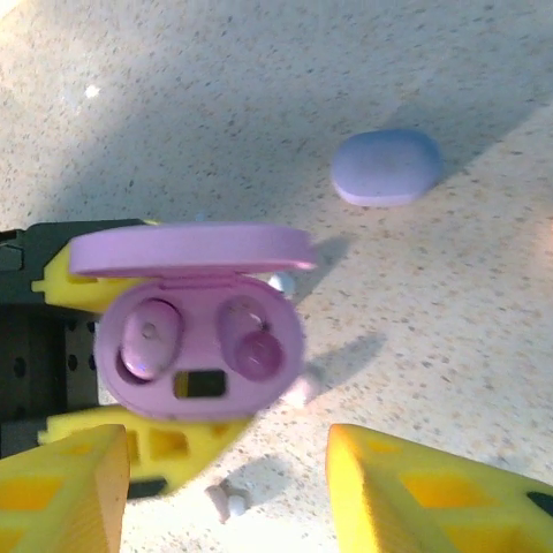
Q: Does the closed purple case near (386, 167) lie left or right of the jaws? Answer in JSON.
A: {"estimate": "right"}
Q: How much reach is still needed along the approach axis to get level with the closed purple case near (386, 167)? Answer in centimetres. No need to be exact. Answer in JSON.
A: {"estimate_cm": 18}
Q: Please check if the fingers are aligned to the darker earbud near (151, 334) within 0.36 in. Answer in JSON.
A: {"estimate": false}
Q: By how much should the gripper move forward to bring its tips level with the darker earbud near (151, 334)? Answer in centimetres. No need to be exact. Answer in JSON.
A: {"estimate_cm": 3}
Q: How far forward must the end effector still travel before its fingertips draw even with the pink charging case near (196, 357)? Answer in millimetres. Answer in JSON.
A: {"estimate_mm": 34}
